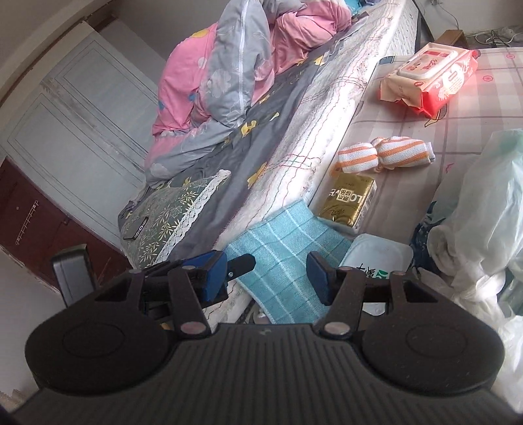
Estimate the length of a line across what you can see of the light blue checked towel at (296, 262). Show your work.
Real size ≈ 13.3 cm
Edge pixels: (253, 298), (336, 231)
Apparent size = sqrt((336 - 253)^2 + (298 - 231)^2) = 107 px
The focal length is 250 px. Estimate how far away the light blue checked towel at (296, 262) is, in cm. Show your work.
Distance from the camera = focal length * real size / apparent size = 250 * 13.3 / 107 = 31.1 cm
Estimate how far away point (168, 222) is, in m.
0.530
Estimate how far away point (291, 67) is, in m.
0.943
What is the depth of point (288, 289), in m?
0.273
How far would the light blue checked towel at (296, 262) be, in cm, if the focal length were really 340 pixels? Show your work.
Distance from the camera = focal length * real size / apparent size = 340 * 13.3 / 107 = 42.3 cm
